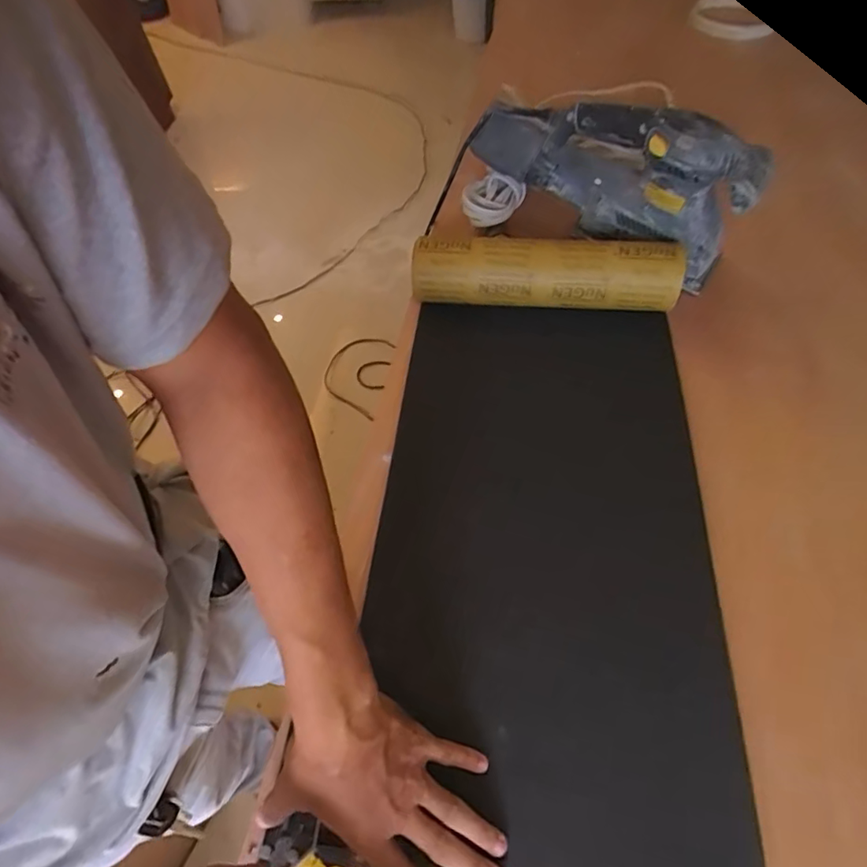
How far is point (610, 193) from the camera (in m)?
0.599
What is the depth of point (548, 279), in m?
0.596
